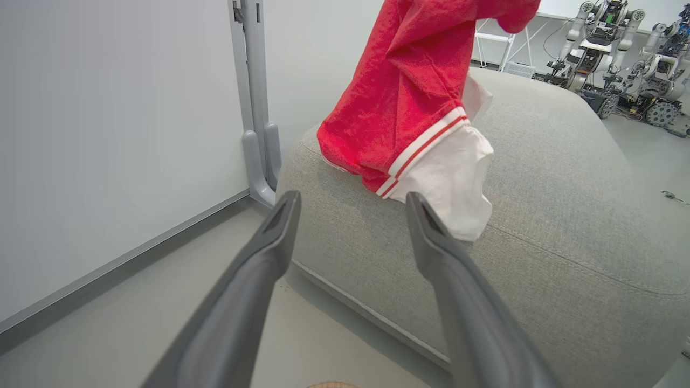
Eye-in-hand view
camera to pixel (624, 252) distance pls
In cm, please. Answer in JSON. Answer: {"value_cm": 25.1}
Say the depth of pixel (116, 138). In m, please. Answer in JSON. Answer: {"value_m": 0.405}
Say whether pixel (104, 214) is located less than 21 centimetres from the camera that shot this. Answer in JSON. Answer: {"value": false}
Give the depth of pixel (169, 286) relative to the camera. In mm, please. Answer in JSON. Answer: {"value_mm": 490}
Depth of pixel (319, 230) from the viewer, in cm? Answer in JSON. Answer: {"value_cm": 39.6}
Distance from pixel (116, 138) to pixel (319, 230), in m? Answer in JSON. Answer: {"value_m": 0.355}
